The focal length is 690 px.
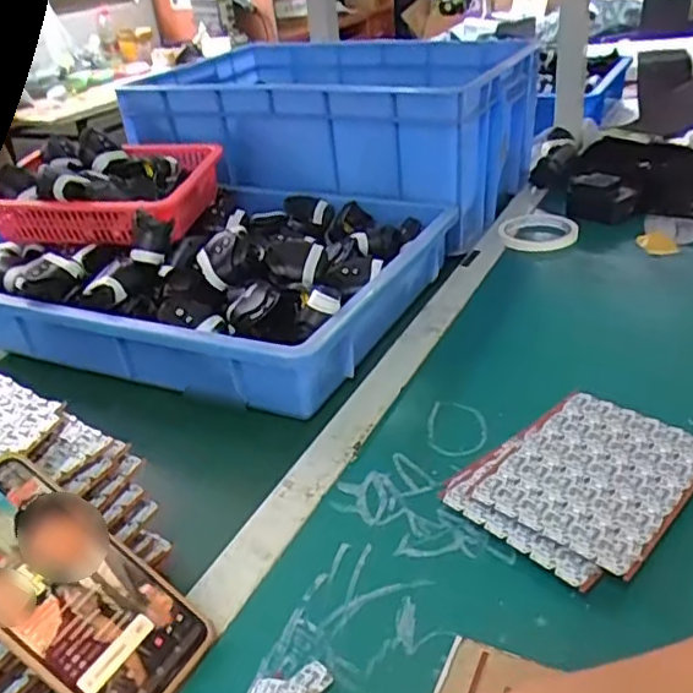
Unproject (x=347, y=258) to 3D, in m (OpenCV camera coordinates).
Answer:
(0.001, -0.090, 0.720)

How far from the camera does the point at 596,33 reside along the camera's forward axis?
7.387ft

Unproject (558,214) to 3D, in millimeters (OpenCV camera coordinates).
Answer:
(285, -177, 928)

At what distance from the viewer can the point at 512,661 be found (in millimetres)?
366

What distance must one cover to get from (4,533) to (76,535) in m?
0.038

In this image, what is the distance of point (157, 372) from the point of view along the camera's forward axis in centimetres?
65.9

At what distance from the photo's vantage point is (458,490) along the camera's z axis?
1.574ft

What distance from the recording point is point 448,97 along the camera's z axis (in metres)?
0.776

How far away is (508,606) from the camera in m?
0.405

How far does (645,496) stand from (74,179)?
2.110 ft

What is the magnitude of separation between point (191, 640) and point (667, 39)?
1895mm

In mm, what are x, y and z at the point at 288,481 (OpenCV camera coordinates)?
(-44, 103, 525)

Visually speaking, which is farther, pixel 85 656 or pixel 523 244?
pixel 523 244

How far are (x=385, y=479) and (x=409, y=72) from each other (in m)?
0.842

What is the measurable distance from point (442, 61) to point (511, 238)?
382mm

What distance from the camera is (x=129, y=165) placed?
2.741 feet

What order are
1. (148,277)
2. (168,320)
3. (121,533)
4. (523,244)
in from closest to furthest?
(121,533), (168,320), (148,277), (523,244)

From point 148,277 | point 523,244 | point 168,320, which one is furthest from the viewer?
point 523,244

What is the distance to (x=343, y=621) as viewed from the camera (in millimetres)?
413

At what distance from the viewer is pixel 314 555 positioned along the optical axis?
0.457m

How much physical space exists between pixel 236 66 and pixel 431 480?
980 mm

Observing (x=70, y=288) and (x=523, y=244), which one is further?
(x=523, y=244)

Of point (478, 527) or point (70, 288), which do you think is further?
point (70, 288)
